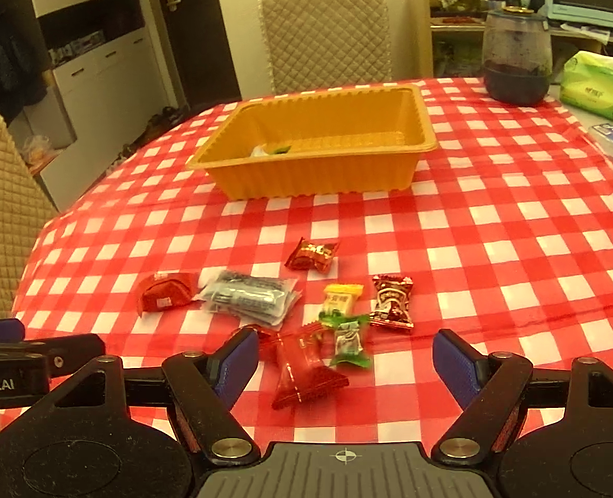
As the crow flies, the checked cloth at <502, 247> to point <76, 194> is 244.3cm.
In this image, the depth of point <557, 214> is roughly 34.4cm.
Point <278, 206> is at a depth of 44.1cm.
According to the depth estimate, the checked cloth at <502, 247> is 32.7cm from the camera.
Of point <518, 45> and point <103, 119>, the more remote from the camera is point <103, 119>.
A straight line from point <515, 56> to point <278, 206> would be 45.3cm long.
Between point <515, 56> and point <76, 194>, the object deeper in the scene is point <76, 194>.
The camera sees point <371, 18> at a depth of 111.8cm.
